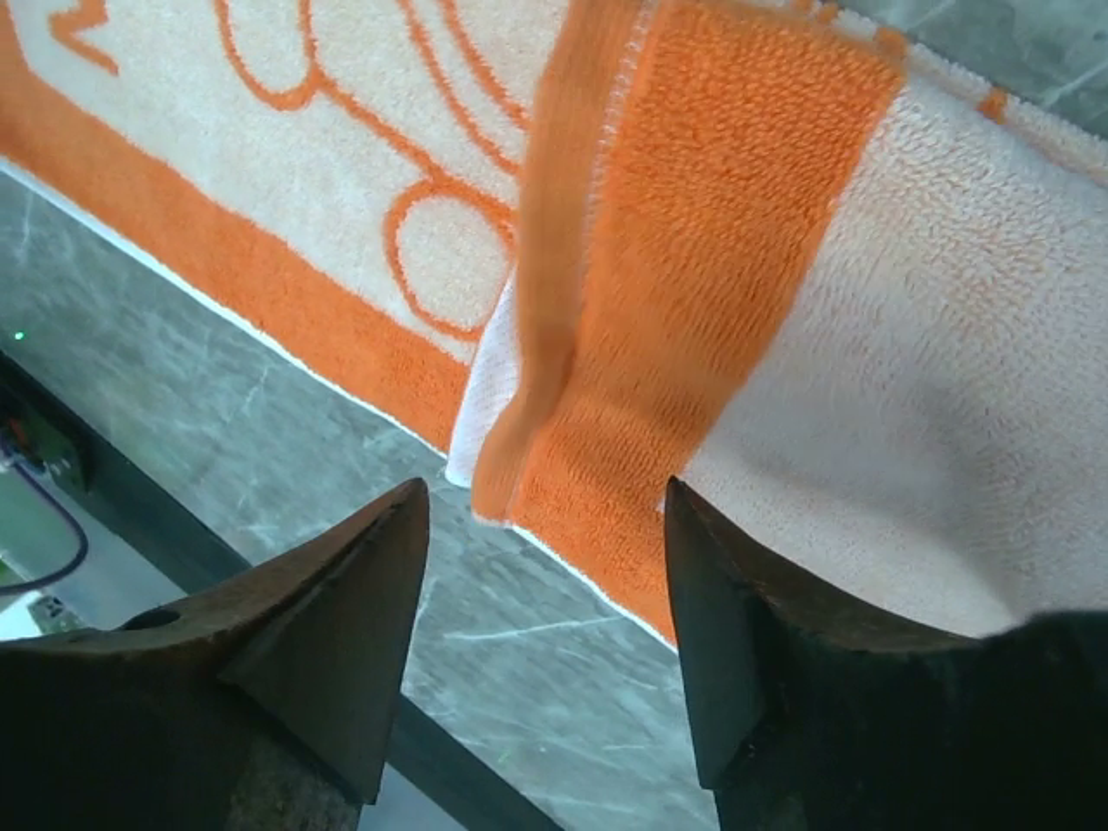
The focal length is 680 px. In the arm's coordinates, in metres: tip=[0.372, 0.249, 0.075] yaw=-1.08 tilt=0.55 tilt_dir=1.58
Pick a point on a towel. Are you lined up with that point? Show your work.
Towel: at (805, 293)
Spot straight below the gripper: (629, 395)
Offset right in the picture: about 0.038 m
Offset up in the picture: about 0.037 m
Picture right, in the arm's axes = (cos(yaw), sin(yaw)) = (cos(-1.08), sin(-1.08)) = (0.471, -0.882)
Picture up, in the arm's axes = (-sin(yaw), cos(yaw)) = (0.882, 0.471)
Move = offset right * picture right + offset up * picture up = 0.038 * (0.471, -0.882) + 0.037 * (0.882, 0.471) = (0.051, -0.016) m
Goal = tip + move = (0.372, 0.249) + (0.051, -0.016) = (0.423, 0.233) m
Length of the move = sqrt(0.051^2 + (-0.016)^2) = 0.053 m
Lined up (within 0.02 m)? 0.053 >= 0.02, so no
